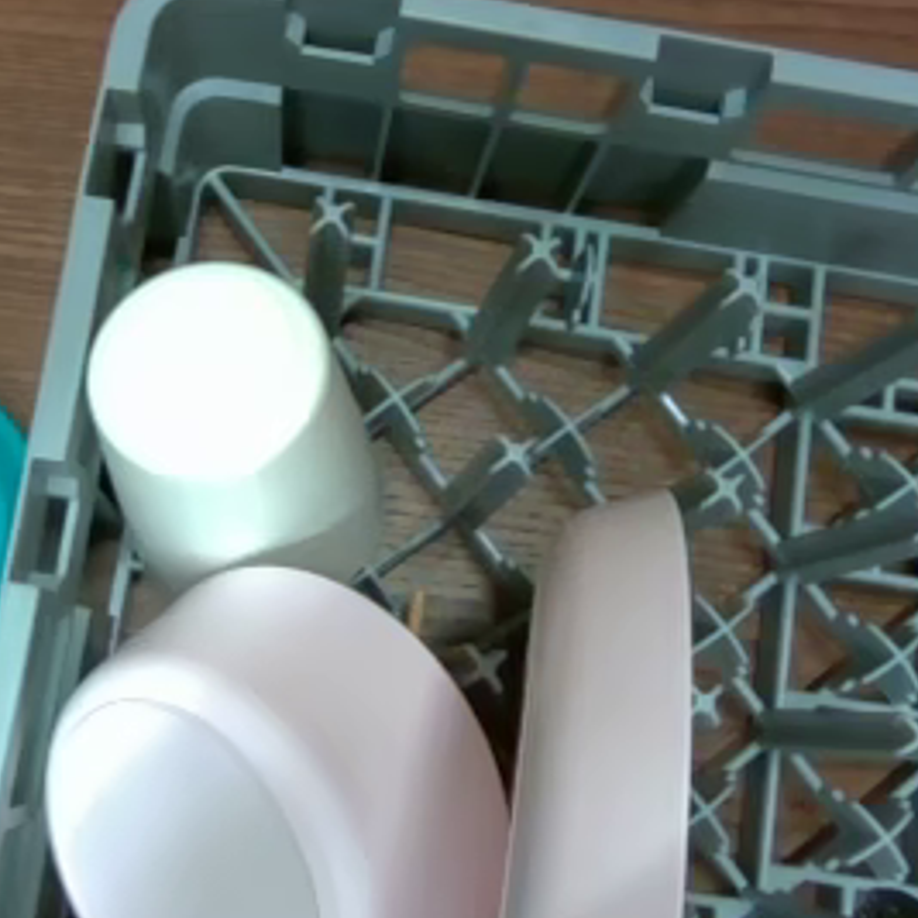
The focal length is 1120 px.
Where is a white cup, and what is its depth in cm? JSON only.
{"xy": [218, 417], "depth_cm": 25.9}
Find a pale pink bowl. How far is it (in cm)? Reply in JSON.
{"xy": [273, 802], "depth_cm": 24.0}
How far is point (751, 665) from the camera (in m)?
0.350
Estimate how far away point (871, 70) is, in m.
0.280
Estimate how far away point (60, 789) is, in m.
0.267
